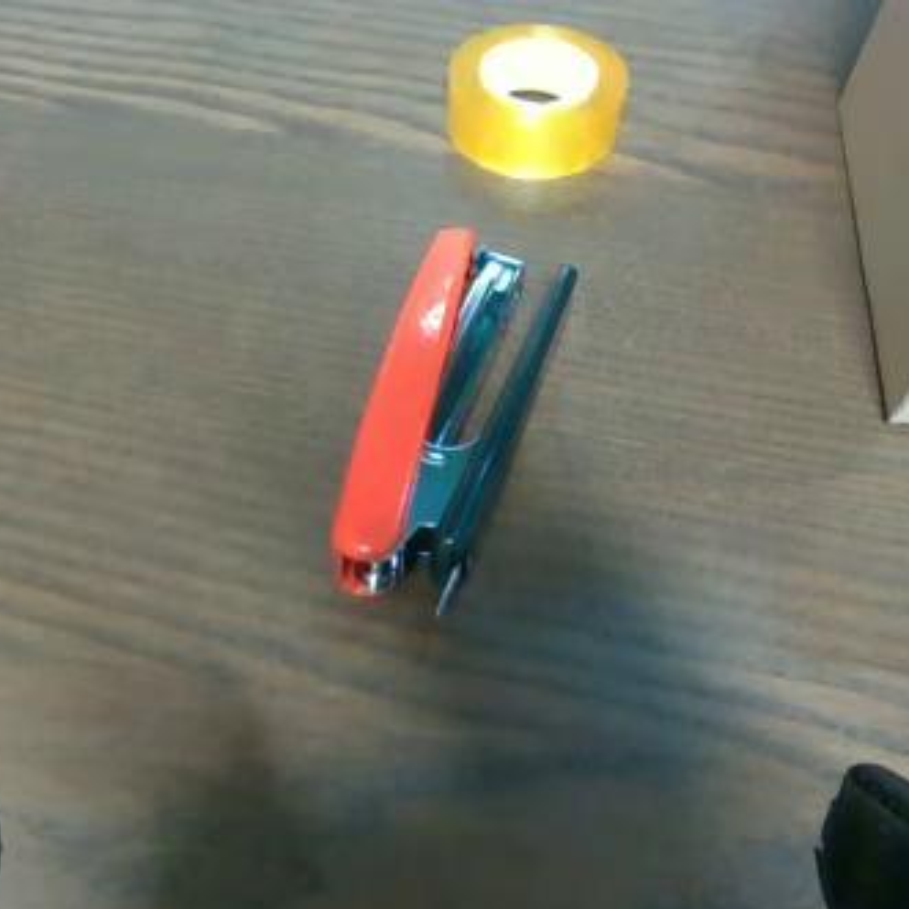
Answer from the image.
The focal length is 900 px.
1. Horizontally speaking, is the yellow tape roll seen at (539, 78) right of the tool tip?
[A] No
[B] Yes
B
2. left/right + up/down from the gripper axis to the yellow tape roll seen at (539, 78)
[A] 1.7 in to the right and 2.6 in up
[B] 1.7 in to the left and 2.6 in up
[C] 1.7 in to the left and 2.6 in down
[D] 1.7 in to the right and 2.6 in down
A
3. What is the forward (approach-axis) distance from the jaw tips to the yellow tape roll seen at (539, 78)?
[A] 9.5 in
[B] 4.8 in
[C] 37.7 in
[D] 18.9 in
A
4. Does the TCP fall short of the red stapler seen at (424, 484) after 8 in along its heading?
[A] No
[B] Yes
A
